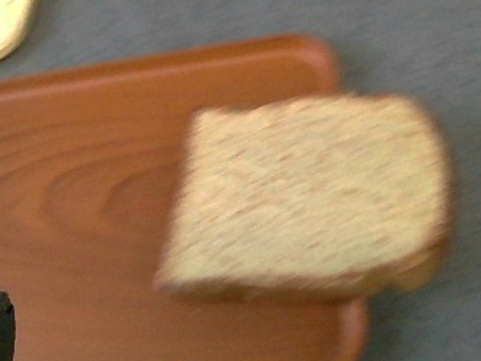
fingertip approach distance the plate seen at (29,192): 24.2 cm
sideways offset of the top slice from fingertips: right by 4.5 cm
end effector lateral offset to the plate seen at (29,192): left by 12.3 cm
